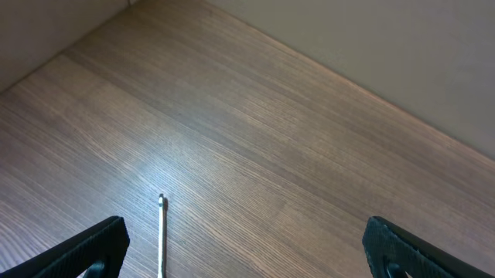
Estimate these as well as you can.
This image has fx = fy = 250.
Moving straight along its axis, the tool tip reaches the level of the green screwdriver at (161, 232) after 0.174 meters.
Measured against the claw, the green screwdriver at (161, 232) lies left.
